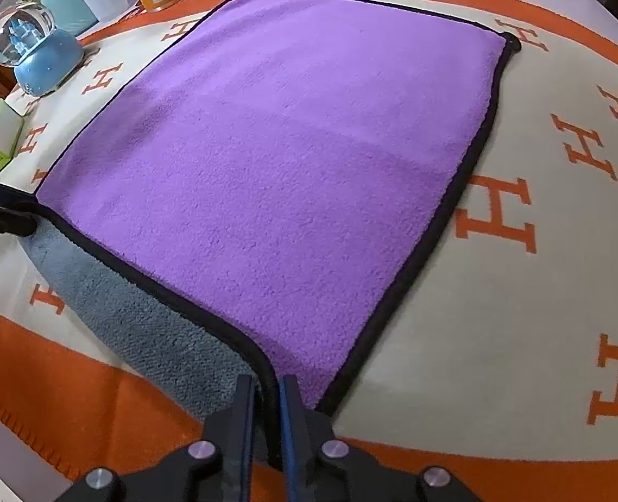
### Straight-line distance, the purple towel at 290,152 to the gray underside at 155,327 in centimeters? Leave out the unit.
11.6

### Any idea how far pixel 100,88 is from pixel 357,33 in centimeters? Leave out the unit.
26.3

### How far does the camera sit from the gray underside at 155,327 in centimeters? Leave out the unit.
14.3

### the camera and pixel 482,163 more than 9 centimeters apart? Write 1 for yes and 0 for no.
1

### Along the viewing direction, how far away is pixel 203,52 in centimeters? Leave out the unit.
24.5

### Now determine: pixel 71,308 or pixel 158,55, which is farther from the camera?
pixel 158,55

